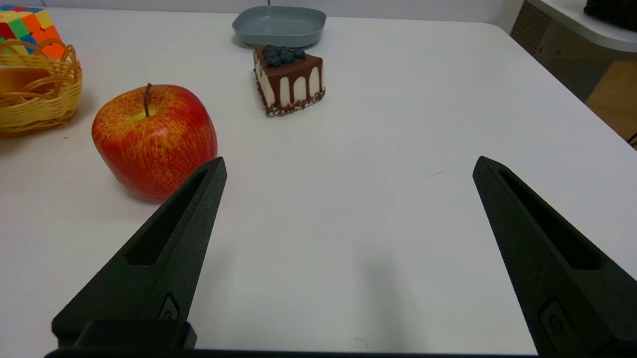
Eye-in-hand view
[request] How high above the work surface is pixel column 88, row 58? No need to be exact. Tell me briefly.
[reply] Its height is 0 centimetres.
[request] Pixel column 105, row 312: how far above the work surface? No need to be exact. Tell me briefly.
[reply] Its height is 12 centimetres.
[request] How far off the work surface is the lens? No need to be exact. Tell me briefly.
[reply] It's 18 centimetres up.
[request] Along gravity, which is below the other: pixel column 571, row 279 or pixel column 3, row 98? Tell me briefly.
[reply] It's pixel column 3, row 98.
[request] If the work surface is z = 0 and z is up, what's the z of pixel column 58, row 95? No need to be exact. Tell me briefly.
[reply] It's 4 centimetres up.
